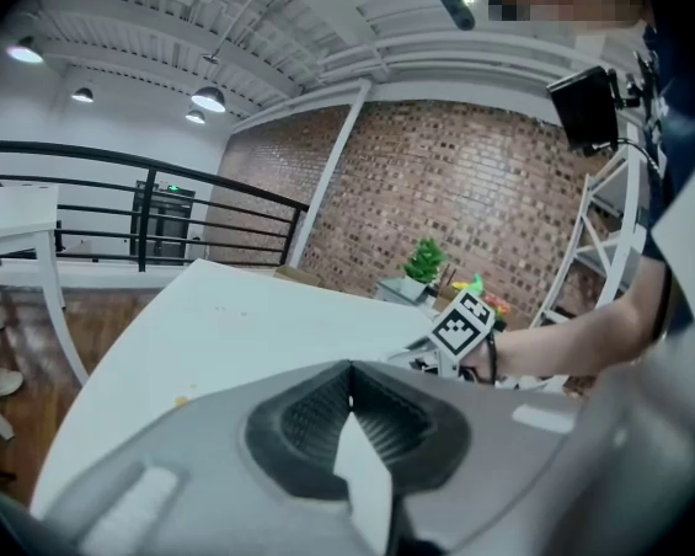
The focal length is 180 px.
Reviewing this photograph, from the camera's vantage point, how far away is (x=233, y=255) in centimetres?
338.5

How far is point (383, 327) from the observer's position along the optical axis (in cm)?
50.0

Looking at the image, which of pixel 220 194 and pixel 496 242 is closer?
pixel 496 242

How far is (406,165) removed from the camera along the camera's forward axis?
1386 mm

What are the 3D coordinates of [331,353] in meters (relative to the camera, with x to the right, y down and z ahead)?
(-0.029, 0.140, 0.329)

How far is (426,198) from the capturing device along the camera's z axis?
131.5 centimetres

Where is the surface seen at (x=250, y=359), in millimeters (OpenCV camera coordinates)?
(-141, 121, 241)

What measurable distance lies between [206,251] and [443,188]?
18.921 feet

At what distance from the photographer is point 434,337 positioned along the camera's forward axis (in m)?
0.26

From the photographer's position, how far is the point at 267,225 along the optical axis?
261.5cm

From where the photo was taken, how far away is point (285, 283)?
0.52 metres

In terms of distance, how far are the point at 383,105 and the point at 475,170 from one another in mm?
1201

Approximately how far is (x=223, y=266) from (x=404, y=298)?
2.329 feet

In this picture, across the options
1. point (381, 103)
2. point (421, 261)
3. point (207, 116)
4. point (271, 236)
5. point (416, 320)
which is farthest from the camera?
point (207, 116)

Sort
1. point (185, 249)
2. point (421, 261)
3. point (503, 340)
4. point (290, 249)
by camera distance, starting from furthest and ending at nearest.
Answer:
point (185, 249) > point (290, 249) > point (421, 261) > point (503, 340)

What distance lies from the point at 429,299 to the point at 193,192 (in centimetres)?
649.8

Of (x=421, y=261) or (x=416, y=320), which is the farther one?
(x=421, y=261)

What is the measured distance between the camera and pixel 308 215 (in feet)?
6.03

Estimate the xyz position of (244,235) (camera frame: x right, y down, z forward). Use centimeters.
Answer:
(-190.9, -77.4, 309.1)

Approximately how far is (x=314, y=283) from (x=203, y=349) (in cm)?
162.2

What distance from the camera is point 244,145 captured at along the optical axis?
3365 millimetres

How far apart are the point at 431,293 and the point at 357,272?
2.515 ft

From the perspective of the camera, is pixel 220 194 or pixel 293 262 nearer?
pixel 293 262
